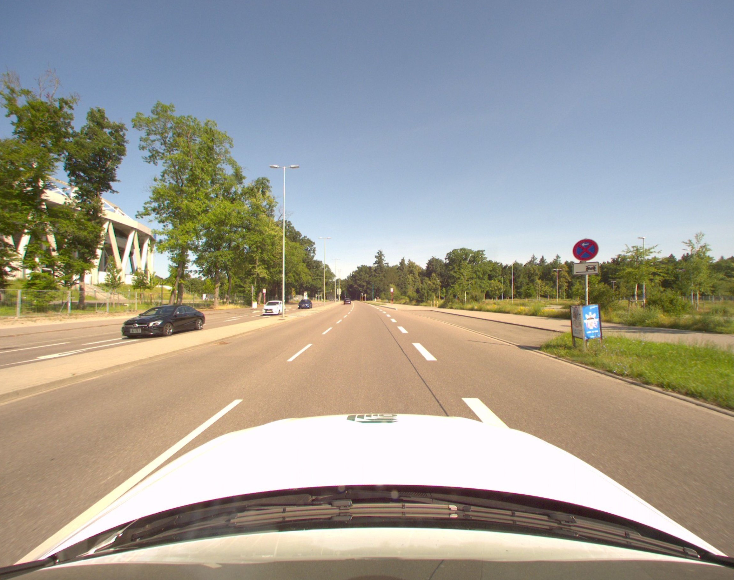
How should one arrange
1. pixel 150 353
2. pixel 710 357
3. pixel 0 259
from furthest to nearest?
pixel 0 259, pixel 150 353, pixel 710 357

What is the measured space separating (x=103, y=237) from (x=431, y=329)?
1511 inches

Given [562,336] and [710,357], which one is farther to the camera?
[562,336]

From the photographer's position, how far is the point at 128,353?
327 inches

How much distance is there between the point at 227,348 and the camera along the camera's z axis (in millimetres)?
9794

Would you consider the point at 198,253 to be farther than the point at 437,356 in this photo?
Yes

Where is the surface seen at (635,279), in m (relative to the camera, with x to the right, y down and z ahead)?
(14.69, -0.54, 16.84)

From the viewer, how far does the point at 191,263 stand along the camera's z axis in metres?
40.4

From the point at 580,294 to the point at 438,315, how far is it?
9312 mm

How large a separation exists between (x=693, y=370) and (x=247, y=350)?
10133mm

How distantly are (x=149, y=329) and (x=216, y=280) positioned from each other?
104 feet

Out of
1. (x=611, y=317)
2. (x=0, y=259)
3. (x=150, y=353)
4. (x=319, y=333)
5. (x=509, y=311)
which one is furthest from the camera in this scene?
(x=0, y=259)

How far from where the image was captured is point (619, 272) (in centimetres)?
1654

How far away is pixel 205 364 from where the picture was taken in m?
7.23

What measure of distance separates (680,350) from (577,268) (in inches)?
111

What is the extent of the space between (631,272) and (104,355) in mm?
23181

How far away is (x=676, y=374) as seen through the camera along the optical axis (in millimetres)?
5158

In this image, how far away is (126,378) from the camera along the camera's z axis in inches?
238

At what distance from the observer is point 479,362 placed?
7084 millimetres

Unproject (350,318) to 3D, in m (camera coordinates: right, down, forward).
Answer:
(-1.21, 2.09, 22.87)

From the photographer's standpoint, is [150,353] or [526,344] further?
[526,344]

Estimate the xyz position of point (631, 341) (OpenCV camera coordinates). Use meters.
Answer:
(7.05, 1.36, 8.15)

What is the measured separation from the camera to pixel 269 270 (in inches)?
2345
